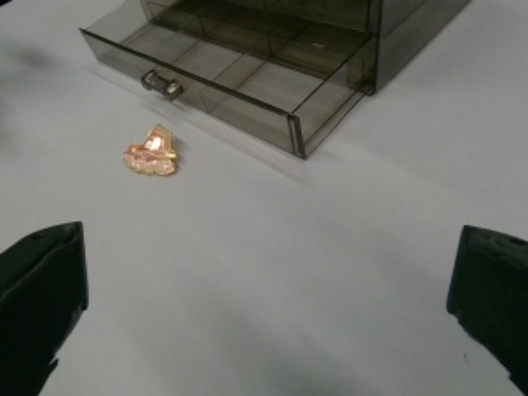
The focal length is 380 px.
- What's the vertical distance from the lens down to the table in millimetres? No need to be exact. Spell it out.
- one hundred fifty-three millimetres
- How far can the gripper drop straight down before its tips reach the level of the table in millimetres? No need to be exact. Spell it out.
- sixty-one millimetres
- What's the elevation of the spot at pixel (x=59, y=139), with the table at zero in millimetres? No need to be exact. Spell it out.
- zero millimetres
